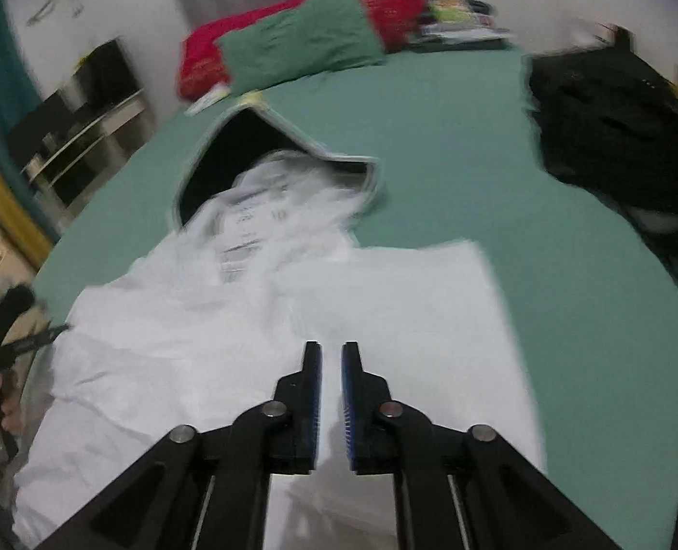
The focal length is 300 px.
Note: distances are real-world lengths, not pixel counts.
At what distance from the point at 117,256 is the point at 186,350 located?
0.912 feet

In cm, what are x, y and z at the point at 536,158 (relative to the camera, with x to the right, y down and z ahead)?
(22.0, -12.9, 25.9)

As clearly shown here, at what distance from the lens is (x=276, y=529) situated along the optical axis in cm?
11.4

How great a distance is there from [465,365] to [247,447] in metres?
0.130

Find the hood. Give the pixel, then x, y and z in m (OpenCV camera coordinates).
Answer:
[245, 149], at (-0.107, -0.145, 0.312)

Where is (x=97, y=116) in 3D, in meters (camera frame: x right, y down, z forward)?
(-1.344, -0.899, 1.077)

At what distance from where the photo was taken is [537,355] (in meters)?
0.144

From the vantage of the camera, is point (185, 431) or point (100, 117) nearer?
point (185, 431)

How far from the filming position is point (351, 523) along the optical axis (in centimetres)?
11.2

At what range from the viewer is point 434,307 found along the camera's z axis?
0.589 feet

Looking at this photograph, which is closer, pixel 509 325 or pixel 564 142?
pixel 509 325

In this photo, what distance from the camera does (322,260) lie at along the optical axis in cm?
22.4

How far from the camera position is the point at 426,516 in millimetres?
42

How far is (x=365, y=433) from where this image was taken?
0.072 meters

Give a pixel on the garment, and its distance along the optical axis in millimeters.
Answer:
(283, 323), 199 millimeters

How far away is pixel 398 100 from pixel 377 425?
0.511 meters

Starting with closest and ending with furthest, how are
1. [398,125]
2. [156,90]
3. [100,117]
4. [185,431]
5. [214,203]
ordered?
1. [185,431]
2. [214,203]
3. [398,125]
4. [100,117]
5. [156,90]

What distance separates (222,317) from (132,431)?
4.90 inches

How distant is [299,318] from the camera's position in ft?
0.646
